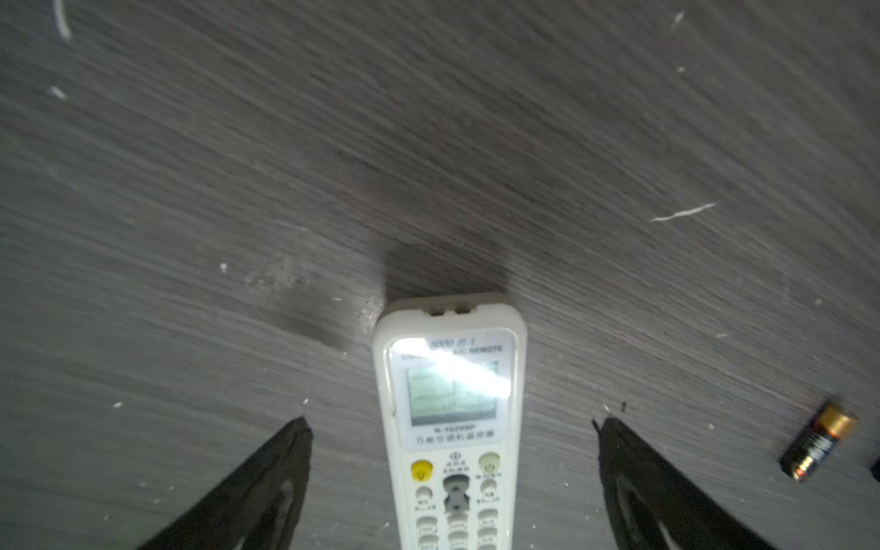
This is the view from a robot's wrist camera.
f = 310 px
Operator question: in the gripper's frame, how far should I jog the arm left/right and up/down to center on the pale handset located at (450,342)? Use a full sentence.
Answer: The sideways and vertical offset from the gripper's axis to the pale handset located at (450,342) is 0.001 meters to the right and 0.023 meters up.
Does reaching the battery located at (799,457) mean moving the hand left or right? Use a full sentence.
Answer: Relative to the gripper, the battery located at (799,457) is on the right.
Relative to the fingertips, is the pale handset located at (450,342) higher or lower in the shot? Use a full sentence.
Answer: In the shot, the pale handset located at (450,342) appears higher than the fingertips.
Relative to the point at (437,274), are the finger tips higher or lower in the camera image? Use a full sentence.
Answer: The finger tips are lower in the camera image.
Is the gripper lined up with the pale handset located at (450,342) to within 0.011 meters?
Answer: no
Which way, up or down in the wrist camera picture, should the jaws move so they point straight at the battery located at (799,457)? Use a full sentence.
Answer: To face the battery located at (799,457) head-on, the arm should shift in its camera frame down.
